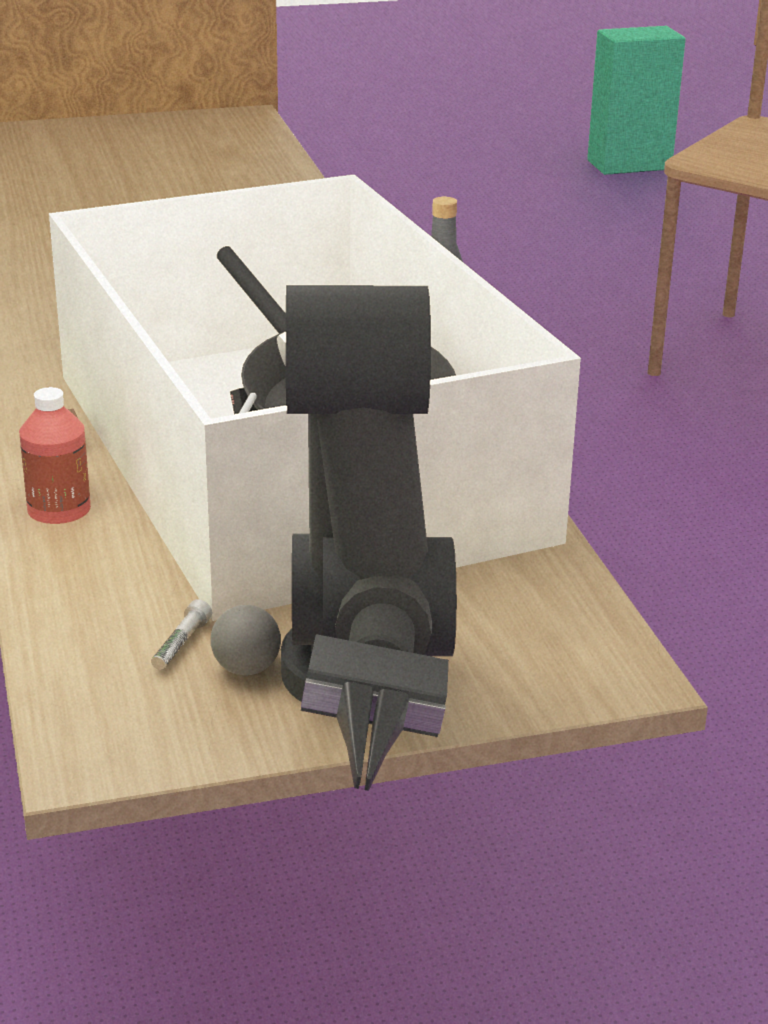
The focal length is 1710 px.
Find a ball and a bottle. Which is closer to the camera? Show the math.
Ball: at (245, 640), depth ≈ 158.7 cm
Bottle: at (54, 461), depth ≈ 182.8 cm
Depths: 158.7 < 182.8
Closer to the camera: ball
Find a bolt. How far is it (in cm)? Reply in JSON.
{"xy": [182, 632], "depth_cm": 165.6}
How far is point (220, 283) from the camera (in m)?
2.198
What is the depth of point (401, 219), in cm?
207.3
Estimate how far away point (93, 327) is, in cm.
196.1
